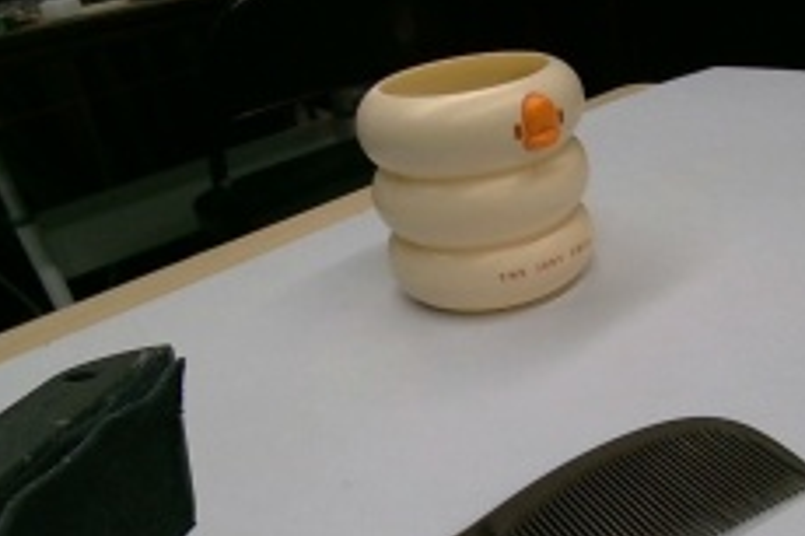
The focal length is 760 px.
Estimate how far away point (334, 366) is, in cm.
33.4
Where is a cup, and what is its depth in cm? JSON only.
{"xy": [467, 117], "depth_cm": 30.4}
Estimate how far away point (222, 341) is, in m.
0.37
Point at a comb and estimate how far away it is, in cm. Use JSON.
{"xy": [649, 495], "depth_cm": 23.1}
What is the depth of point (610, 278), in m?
0.37
